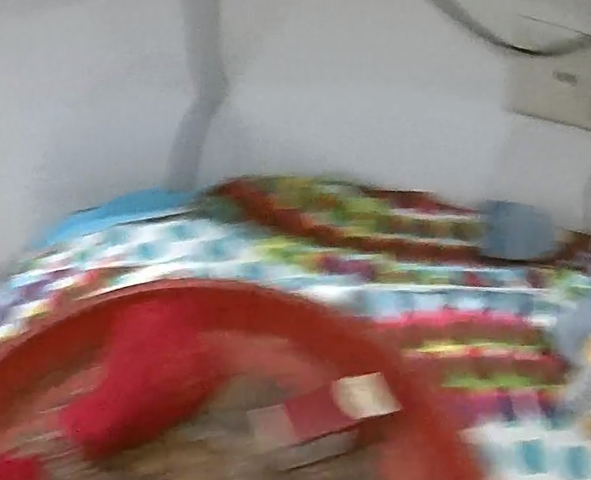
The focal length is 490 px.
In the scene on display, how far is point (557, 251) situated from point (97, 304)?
398 mm

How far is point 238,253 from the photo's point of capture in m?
0.374

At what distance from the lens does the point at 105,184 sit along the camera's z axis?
0.456 metres

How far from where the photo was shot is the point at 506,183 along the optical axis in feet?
1.395

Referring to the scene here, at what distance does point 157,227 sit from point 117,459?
0.636 feet

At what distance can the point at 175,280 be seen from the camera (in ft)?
1.022

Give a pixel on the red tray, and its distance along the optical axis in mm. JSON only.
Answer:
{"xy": [448, 435], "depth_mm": 230}

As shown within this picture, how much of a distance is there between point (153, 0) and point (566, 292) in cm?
40.6

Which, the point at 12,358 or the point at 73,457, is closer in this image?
the point at 73,457

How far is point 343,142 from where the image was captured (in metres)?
0.421

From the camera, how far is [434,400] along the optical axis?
0.242 m

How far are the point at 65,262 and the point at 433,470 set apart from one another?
0.307 meters

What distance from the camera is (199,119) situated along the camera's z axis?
416 mm

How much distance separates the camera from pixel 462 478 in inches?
8.40

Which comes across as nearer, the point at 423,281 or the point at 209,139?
the point at 423,281

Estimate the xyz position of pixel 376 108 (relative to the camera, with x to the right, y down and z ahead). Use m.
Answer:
(0.071, -0.114, 0.401)

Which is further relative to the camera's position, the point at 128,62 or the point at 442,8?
the point at 128,62

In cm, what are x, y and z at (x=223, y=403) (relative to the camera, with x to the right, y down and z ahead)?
(-4.3, 9.8, 27.6)
